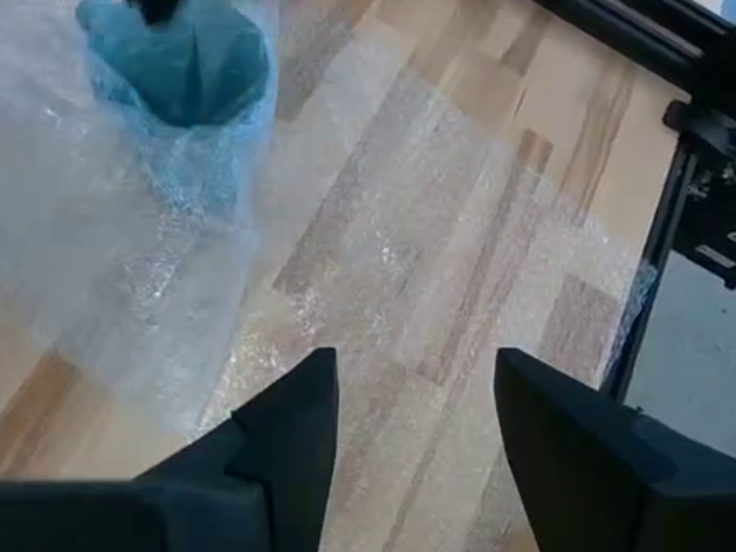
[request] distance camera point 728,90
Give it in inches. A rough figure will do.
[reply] The depth is 17 inches.
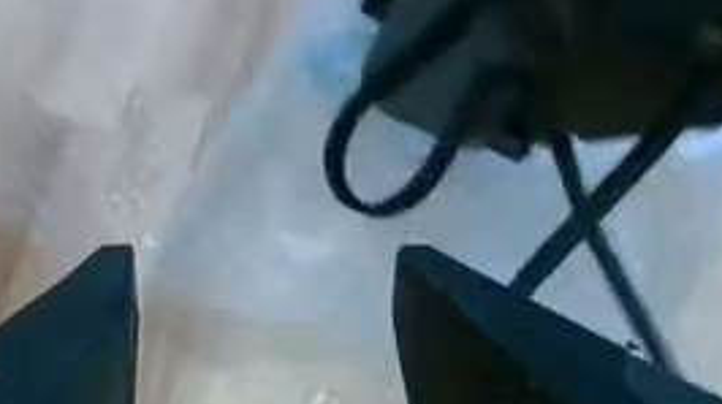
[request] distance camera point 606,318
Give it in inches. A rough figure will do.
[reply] The depth is 17 inches.
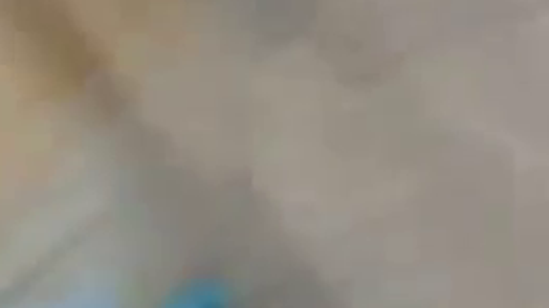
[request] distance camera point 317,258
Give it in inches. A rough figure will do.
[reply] The depth is 14 inches.
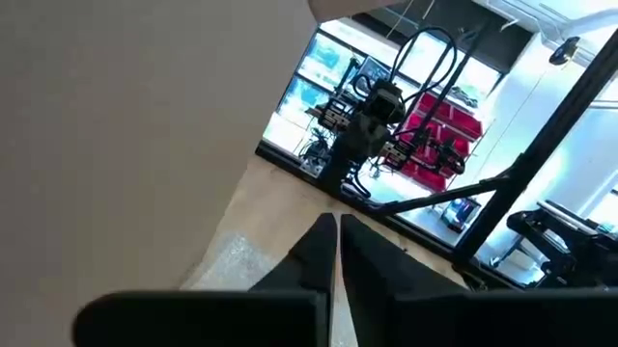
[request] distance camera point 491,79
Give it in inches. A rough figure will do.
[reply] The depth is 123 inches.
